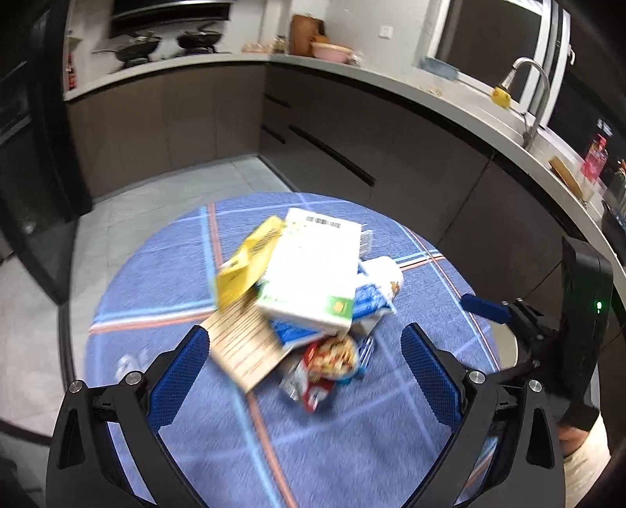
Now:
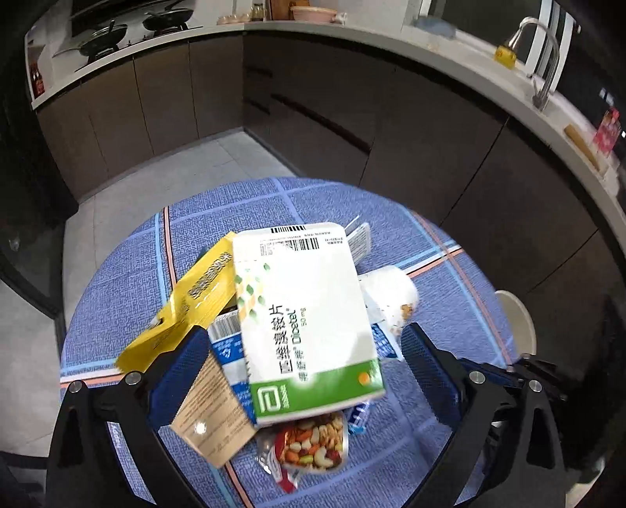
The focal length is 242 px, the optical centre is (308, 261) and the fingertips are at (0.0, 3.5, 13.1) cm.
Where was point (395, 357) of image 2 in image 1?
[387, 308]
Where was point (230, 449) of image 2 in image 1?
[259, 373]
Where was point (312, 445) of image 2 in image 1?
[331, 359]
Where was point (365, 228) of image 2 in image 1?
[369, 232]
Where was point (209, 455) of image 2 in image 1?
[242, 377]
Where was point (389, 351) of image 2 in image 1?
[383, 304]
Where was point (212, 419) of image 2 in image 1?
[250, 344]
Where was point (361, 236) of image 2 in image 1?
[366, 236]
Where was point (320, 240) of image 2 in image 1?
[341, 224]
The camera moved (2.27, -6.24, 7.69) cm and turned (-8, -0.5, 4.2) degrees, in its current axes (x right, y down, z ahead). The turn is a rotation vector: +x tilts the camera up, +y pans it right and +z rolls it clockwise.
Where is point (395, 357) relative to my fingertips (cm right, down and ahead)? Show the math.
In image 1: (387, 308)
Lens distortion: too large to triangulate
Depth by eye ≈ 15.4 cm
Right of the camera ≈ 6.2 cm
Down from the camera ≈ 6.8 cm
From the fingertips = (right, down, depth) - fingertips = (6.2, 6.8, 15.4) - (0.0, 3.5, 13.1) = (6.2, 3.3, 2.3) cm
Would the fingertips close on that exact spot? no
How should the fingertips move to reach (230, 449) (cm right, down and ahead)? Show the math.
In image 1: (259, 373)
Lens distortion: too large to triangulate
Depth by eye ≈ 12.2 cm
Right of the camera ≈ -5.4 cm
Down from the camera ≈ 12.9 cm
From the fingertips = (right, down, depth) - fingertips = (-5.4, 12.9, 12.2) - (0.0, 3.5, 13.1) = (-5.4, 9.4, -0.9) cm
Would the fingertips close on that exact spot? no
